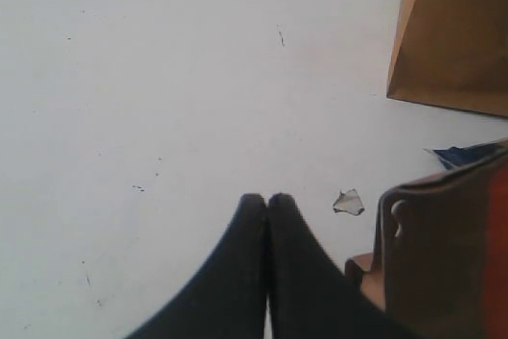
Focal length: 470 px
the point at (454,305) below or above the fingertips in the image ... below
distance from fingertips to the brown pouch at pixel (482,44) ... 308 mm
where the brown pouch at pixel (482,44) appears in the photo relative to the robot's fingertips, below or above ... above
